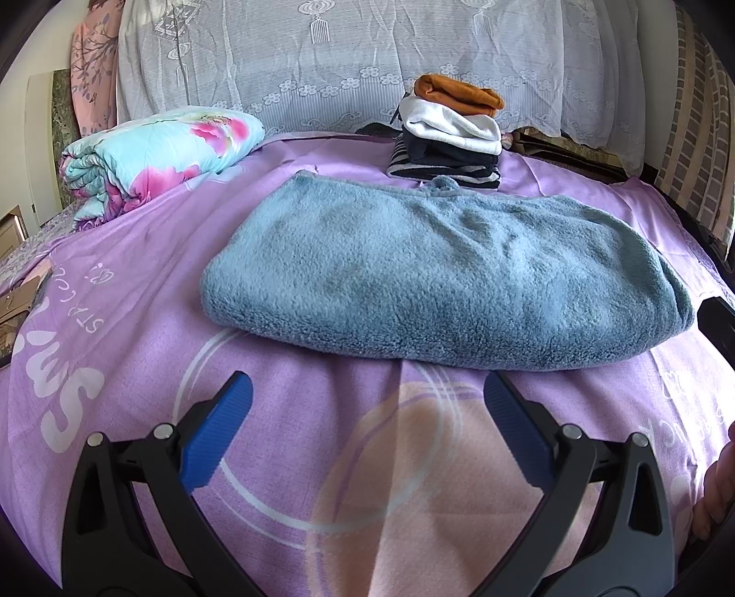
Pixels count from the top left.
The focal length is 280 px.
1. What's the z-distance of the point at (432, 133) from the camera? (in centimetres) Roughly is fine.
roughly 37 cm
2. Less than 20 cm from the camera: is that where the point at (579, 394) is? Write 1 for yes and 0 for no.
1
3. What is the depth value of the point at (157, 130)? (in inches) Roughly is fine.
roughly 12 in
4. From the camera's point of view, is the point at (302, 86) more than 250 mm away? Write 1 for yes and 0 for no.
1
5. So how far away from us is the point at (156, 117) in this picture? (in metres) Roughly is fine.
roughly 0.35 m
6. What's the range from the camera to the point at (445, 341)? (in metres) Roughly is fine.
roughly 0.13 m
